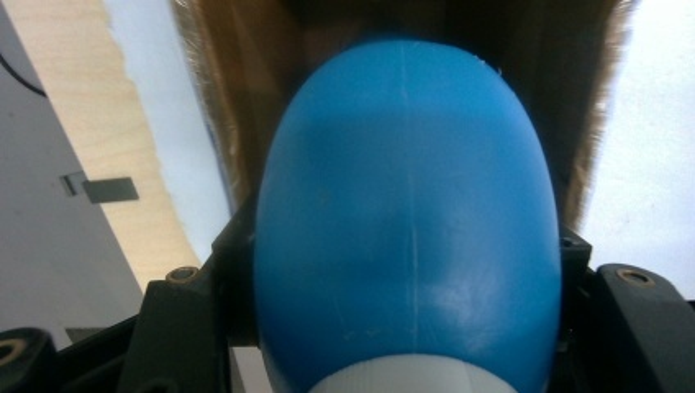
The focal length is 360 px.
Along the viewing direction, how far away is the point at (x=61, y=300) in inches?
49.1 in

In terms of distance to the camera, which is greater: the point at (x=46, y=48) or the blue bottle at (x=407, y=221)?
the point at (x=46, y=48)

how far past the point at (x=148, y=135) is the point at (x=48, y=318), depth-wise
Answer in inches.
39.5 in

Any idea how far the point at (x=289, y=40) is from the point at (x=346, y=89) in inches?
5.2 in

How far from the point at (x=445, y=97) is the blue bottle at (x=407, y=221) in inches?
1.0 in

Guess how far the point at (x=289, y=40) is from the lens. Answer in inches.
7.3 in

